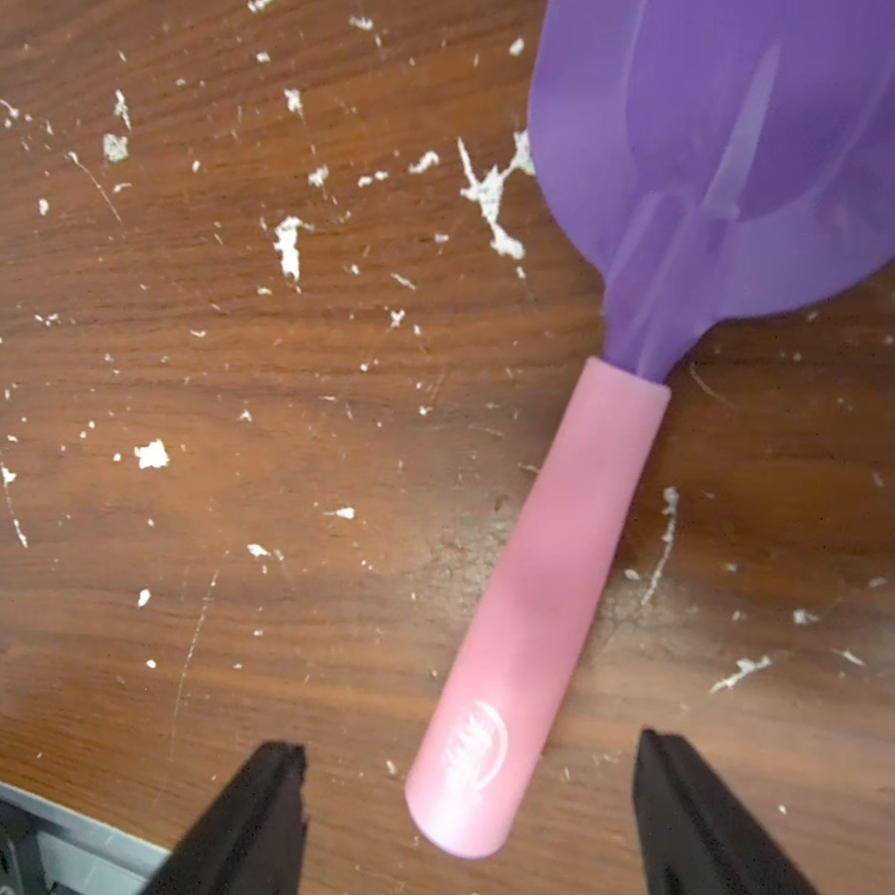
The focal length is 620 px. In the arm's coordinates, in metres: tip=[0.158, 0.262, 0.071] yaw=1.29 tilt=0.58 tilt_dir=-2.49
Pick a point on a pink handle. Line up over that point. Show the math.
Pink handle: pixel (509, 680)
Going straight down, the gripper lands at: (550, 671)
Error right in the picture ≈ -0.008 m
Error up in the picture ≈ -0.003 m
Picture right, in the arm's axes = (cos(yaw), sin(yaw)) = (cos(1.29), sin(1.29)) = (0.277, 0.961)
Picture up, in the arm's axes = (-sin(yaw), cos(yaw)) = (-0.961, 0.277)
Move = error right × picture right + error up × picture up = -0.008 × (0.277, 0.961) + (-0.003) × (-0.961, 0.277) = (0.001, -0.009) m
Target = tip + move = (0.158, 0.262) + (0.001, -0.009) = (0.159, 0.253) m
Distance to move = √(0.001² + (-0.009)²) = 0.009 m
Lined up before the move (within 0.02 m)? 0.009 < 0.02, so yes
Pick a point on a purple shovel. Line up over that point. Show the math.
Purple shovel: pixel (783, 27)
Going straight down, the gripper lands at: (550, 671)
Error right in the picture ≈ 0.033 m
Error up in the picture ≈ 0.112 m
Picture right, in the arm's axes = (cos(yaw), sin(yaw)) = (cos(1.29), sin(1.29)) = (0.277, 0.961)
Picture up, in the arm's axes = (-sin(yaw), cos(yaw)) = (-0.961, 0.277)
Move = error right × picture right + error up × picture up = 0.033 × (0.277, 0.961) + 0.112 × (-0.961, 0.277) = (-0.098, 0.063) m
Target = tip + move = (0.158, 0.262) + (-0.098, 0.063) = (0.060, 0.325) m
Distance to move = √((-0.098)² + 0.063²) = 0.117 m
Lined up before the move (within 0.02 m)? 0.117 ≥ 0.02, so no
